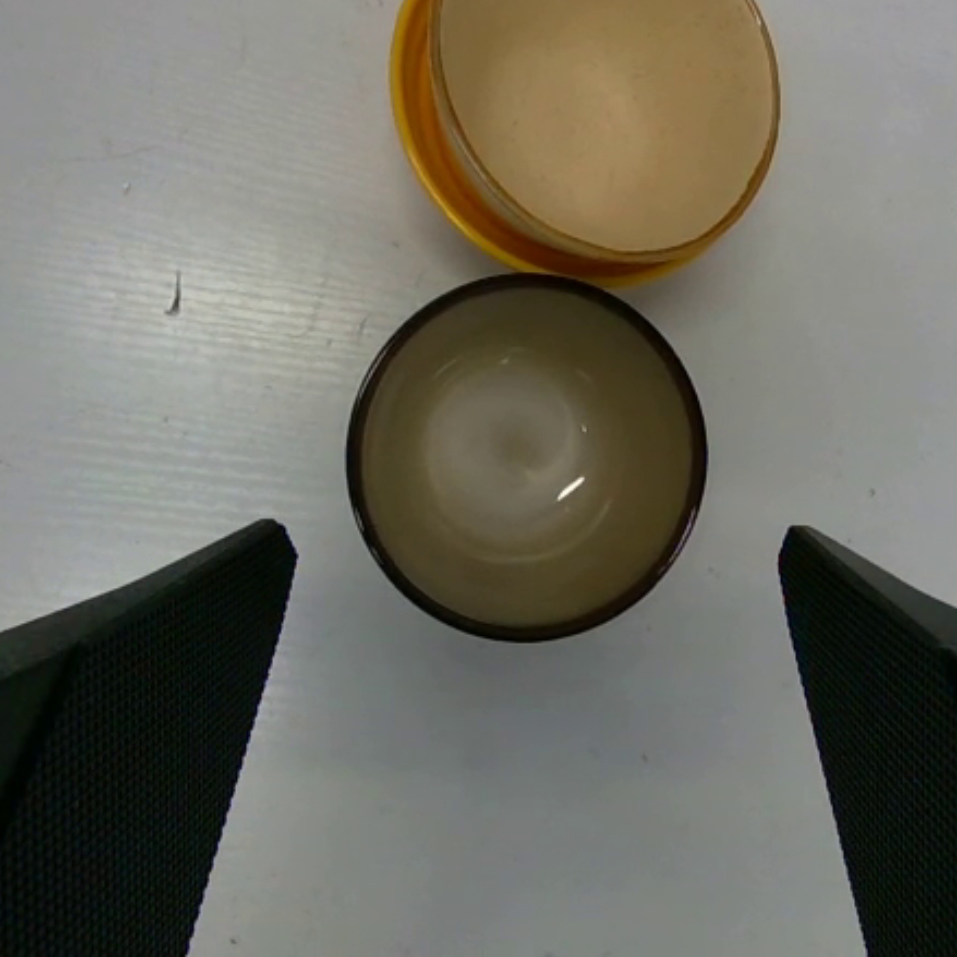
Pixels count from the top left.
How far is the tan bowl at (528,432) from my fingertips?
16.2 cm away.
